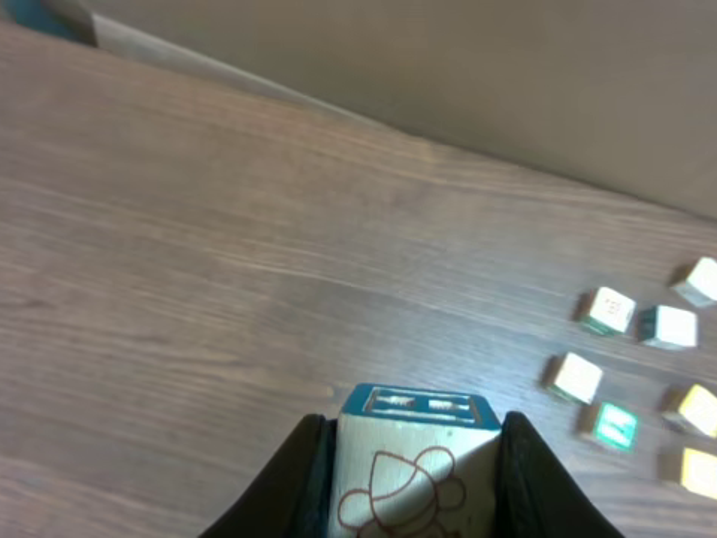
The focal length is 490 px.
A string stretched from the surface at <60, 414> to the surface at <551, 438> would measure 40.1 cm.
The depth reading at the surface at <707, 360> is 41.1 cm.
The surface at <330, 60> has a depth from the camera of 45.5 cm.
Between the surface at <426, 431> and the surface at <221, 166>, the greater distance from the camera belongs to the surface at <221, 166>.
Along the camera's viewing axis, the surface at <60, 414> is 40.7 cm out.
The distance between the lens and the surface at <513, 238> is 44.9 cm.
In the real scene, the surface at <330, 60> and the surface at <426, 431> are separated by 43.2 cm, point to point.
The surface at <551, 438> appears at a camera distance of 39.4 cm.
